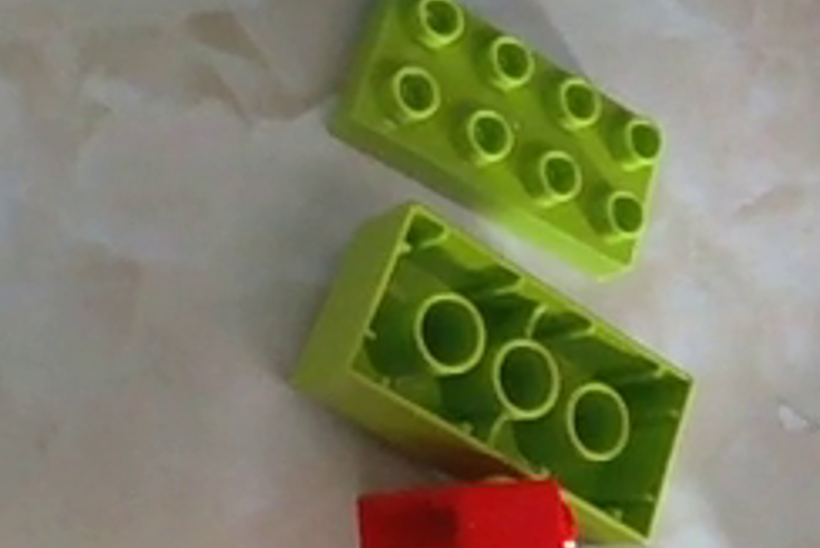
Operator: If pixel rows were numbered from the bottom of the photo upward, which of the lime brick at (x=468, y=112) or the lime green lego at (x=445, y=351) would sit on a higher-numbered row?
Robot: the lime brick
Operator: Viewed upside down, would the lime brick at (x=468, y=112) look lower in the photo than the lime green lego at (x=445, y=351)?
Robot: yes
